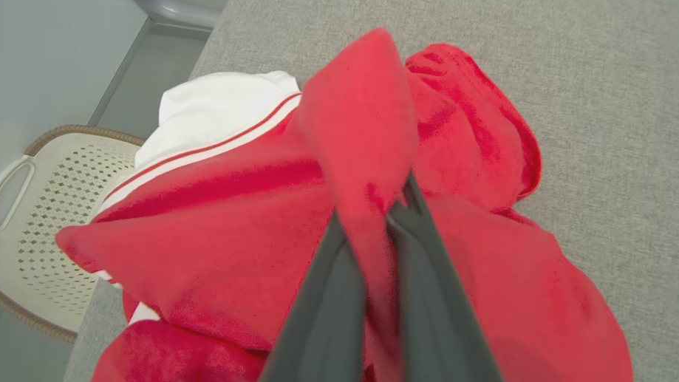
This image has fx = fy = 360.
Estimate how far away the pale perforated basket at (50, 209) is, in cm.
50.2
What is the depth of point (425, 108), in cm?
19.3
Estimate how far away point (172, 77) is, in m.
0.640
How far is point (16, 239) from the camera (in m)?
0.482
